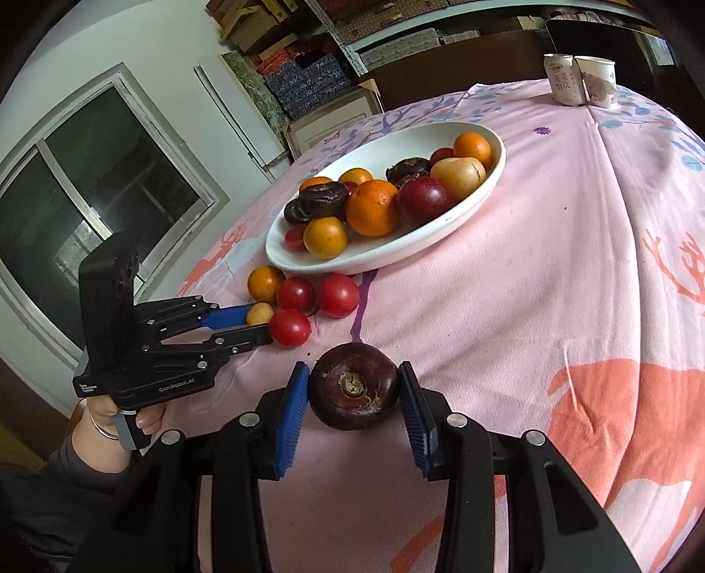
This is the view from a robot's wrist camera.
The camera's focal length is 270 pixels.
farther from camera: point (x=267, y=461) than point (x=224, y=400)?
=> No.
farther from camera: point (x=184, y=190) than point (x=281, y=524)?
=> Yes.
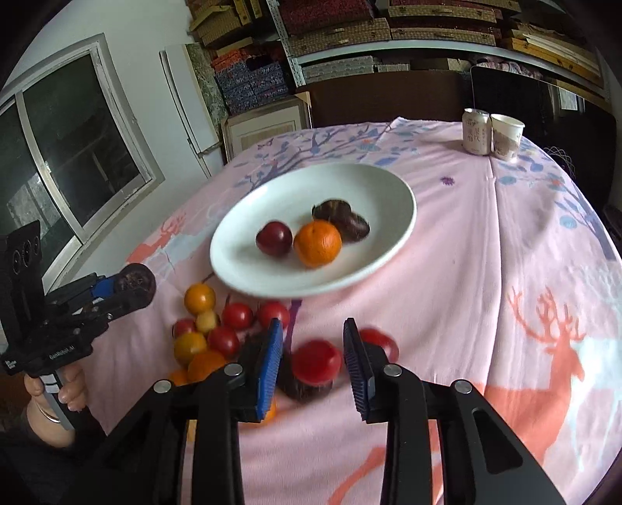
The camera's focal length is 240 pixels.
farther from camera: point (x=479, y=310) than point (x=151, y=357)?
=> No.
farther from camera: point (x=494, y=219) than point (x=317, y=155)?
=> No.
